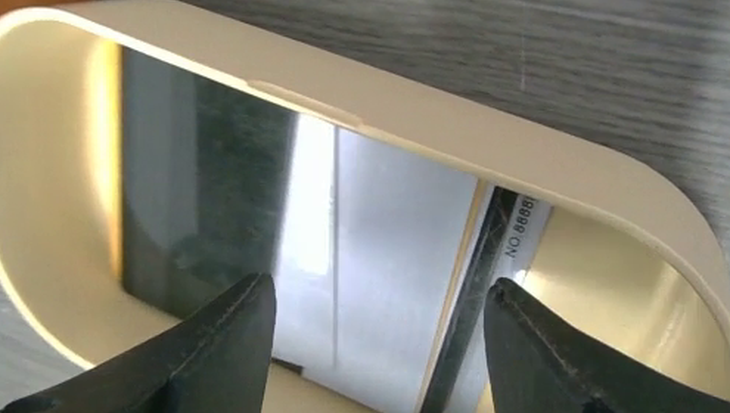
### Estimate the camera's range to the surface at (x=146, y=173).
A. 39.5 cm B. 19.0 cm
B

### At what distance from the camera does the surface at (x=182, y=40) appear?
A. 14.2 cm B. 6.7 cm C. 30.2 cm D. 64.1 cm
A

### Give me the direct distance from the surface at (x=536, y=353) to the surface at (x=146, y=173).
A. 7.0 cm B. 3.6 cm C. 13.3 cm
C

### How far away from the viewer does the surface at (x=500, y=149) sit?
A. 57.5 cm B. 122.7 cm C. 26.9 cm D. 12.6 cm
D

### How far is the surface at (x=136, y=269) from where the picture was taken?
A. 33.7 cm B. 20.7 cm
B

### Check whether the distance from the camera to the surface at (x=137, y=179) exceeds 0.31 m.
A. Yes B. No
B

